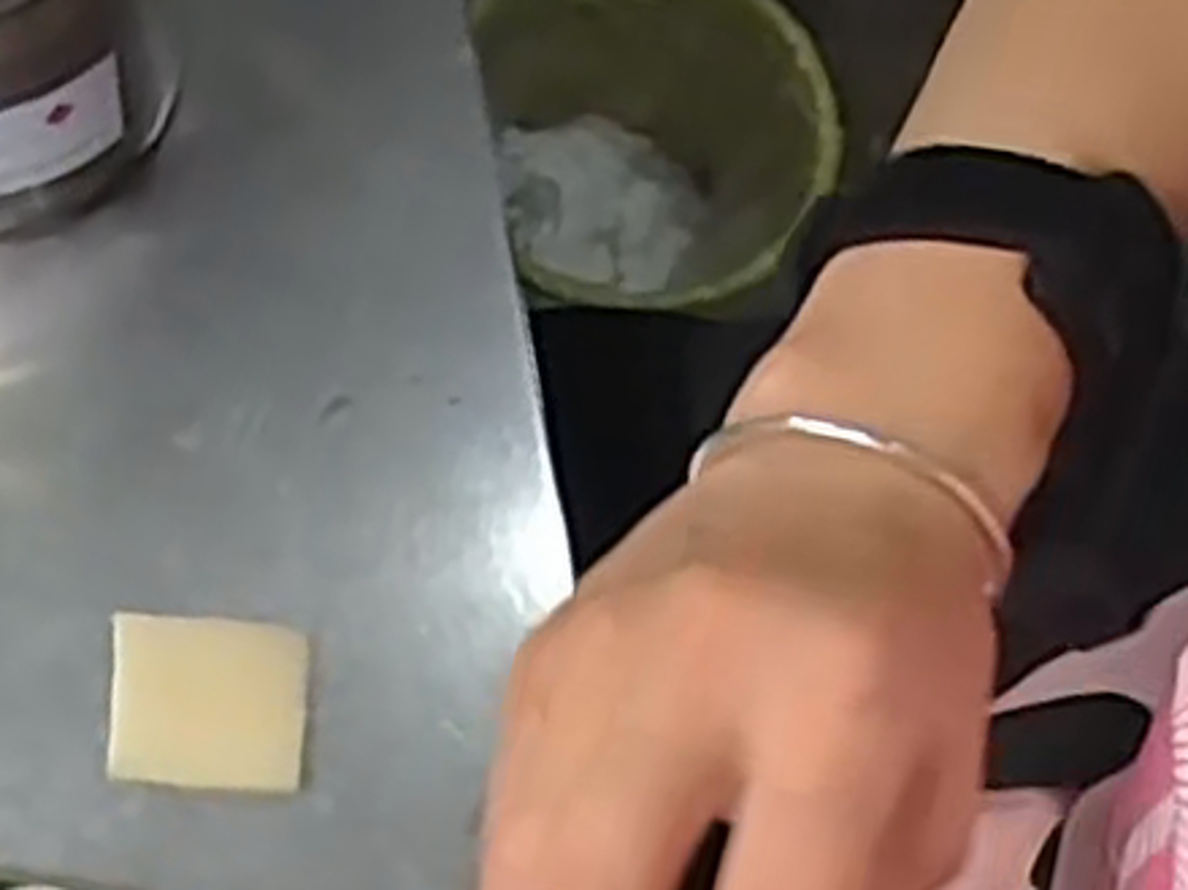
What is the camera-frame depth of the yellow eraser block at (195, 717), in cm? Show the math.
Edge pixels: (109, 705), (311, 705)
Physical span parallel to the image plane ~ 5.9 cm
Span in the image = 311 - 109 = 202 px
Focal length ~ 1790 px
Distance = focal length * physical span / span in the image = 1790 * 5.9 / 202 = 52.3 cm
